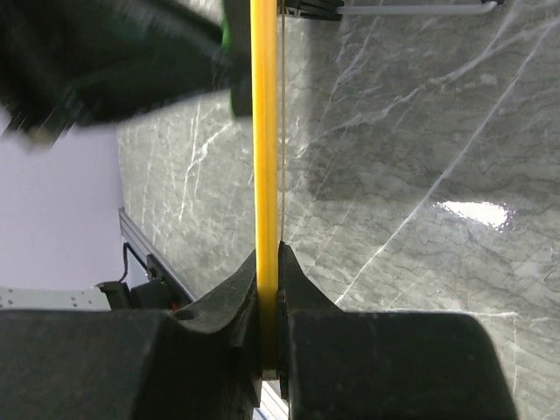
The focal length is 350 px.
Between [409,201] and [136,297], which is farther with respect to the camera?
[136,297]

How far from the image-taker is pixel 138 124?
611 mm

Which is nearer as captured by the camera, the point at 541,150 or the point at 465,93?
the point at 541,150

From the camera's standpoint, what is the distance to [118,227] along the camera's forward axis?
854 mm

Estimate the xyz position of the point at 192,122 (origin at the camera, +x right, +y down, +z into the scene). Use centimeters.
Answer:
(-12.5, -11.3, 45.4)

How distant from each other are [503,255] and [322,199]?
144 millimetres

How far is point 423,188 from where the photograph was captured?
0.745 ft

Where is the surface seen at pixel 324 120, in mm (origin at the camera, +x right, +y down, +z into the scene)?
(30, -71, 280)

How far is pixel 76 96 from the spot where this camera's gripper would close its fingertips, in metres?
0.110

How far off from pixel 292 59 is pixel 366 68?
0.255ft

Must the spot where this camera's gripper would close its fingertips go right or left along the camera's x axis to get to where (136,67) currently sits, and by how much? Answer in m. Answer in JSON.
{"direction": "left", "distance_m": 0.062}

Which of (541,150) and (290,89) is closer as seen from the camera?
(541,150)

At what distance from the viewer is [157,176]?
1.943 ft

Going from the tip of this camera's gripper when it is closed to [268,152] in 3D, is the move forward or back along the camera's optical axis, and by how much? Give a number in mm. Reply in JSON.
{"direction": "back", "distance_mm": 64}

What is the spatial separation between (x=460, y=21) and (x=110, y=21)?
17.7 cm

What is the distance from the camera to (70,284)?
2.735 feet

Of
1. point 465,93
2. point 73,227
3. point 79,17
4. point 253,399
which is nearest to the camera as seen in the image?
point 253,399

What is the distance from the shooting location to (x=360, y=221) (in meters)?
0.273

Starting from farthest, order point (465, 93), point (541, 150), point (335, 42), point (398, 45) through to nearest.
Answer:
point (335, 42) > point (398, 45) > point (465, 93) > point (541, 150)

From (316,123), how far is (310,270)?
0.457 ft

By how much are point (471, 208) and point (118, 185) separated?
0.793 m

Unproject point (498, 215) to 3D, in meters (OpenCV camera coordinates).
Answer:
(0.121, 0.004, 0.195)

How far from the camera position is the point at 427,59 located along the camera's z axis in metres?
0.207

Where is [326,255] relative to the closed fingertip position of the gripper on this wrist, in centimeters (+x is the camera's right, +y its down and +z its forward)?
(4.1, 2.4, 16.2)

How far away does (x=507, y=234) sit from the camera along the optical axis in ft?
0.635

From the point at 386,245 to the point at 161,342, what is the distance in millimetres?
244

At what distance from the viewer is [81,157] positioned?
735 mm
